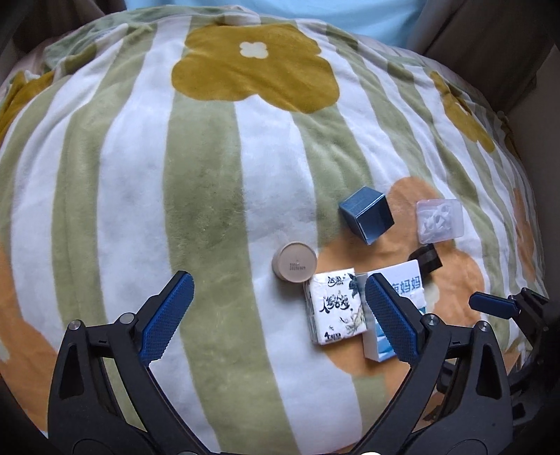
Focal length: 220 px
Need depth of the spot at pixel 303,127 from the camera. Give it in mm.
Roughly 226mm.
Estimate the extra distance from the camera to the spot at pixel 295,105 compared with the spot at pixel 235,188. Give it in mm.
Roughly 44mm.
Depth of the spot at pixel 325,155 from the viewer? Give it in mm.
Roughly 219mm.
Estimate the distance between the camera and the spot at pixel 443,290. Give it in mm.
Roughly 200mm.
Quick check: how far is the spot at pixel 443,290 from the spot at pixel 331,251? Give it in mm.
Roughly 168mm.
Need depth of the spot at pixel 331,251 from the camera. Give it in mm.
Roughly 198mm.
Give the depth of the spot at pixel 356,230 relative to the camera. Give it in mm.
Roughly 194mm.
